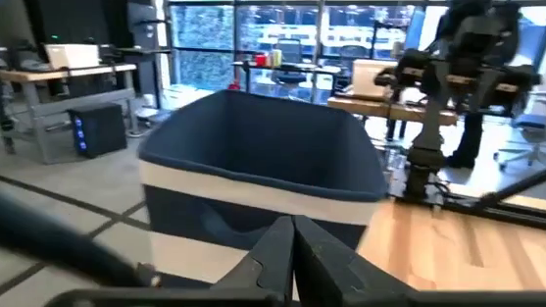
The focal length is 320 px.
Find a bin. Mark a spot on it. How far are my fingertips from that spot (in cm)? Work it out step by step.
Where the fingertips would meet: at (296, 230), depth ≈ 11.0 cm
Bin: at (255, 158), depth ≈ 70.5 cm
Forward = object depth − fingertip depth = 70.5 − 11.0 = 59.5 cm
Right of the fingertips ≈ -3.5 cm
Down from the fingertips ≈ -5.6 cm
Straight-line distance = √(forward² + right² + down²) = √(59.5² + (-3.5)² + (-5.6)²) = 59.9 cm
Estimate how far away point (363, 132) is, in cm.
51.4
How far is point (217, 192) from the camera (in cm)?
32.9
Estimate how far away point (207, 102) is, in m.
0.581
